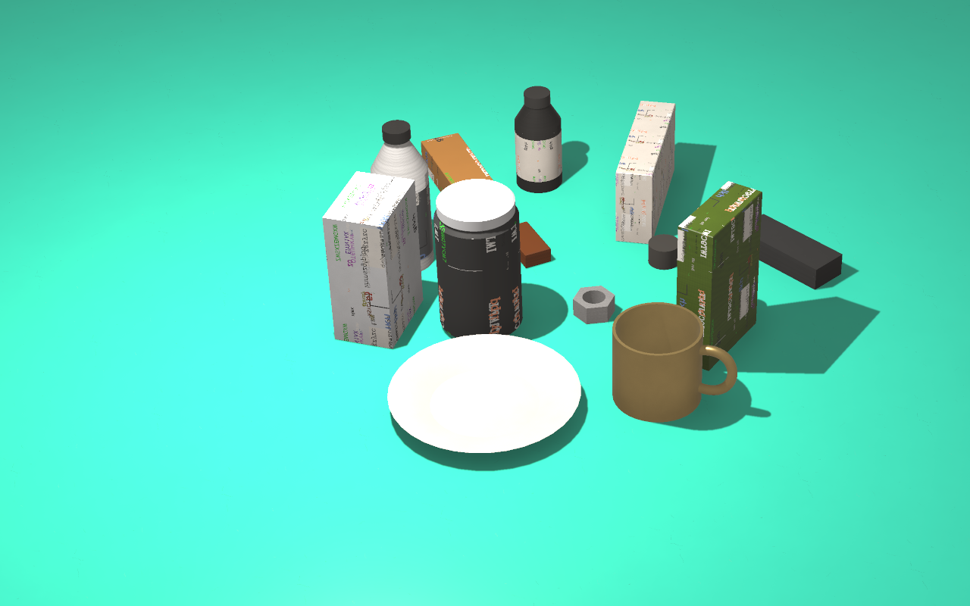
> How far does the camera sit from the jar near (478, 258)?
Roughly 6.4 feet.
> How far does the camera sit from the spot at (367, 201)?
Roughly 6.4 feet.
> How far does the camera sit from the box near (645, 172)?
Roughly 6.9 feet.
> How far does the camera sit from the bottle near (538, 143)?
Roughly 7.3 feet.
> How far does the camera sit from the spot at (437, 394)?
Roughly 6.4 feet.
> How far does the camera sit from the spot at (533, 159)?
Roughly 7.3 feet.
